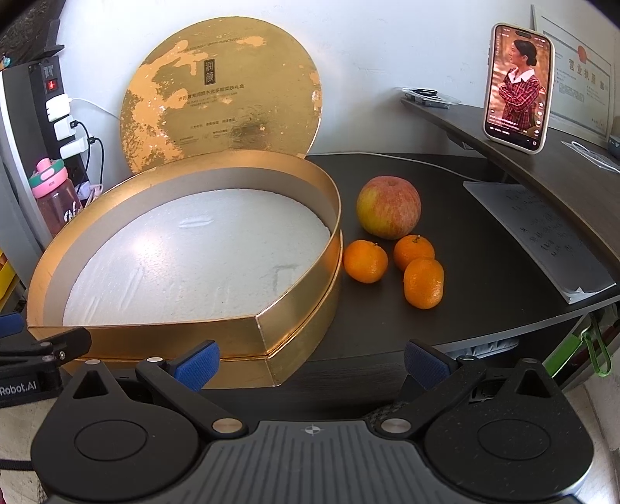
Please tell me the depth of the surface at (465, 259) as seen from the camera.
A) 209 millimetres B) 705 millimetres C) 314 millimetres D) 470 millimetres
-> C
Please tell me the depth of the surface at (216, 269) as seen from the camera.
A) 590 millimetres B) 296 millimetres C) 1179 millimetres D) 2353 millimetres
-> B
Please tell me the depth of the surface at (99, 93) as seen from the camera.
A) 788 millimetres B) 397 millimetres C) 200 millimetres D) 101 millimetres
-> B
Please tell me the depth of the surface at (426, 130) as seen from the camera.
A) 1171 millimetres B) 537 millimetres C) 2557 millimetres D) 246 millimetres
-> B
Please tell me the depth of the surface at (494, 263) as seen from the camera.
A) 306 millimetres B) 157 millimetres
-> A
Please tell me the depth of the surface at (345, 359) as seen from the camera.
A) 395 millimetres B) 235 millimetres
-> B
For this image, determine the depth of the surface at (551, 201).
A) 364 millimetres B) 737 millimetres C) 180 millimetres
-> C
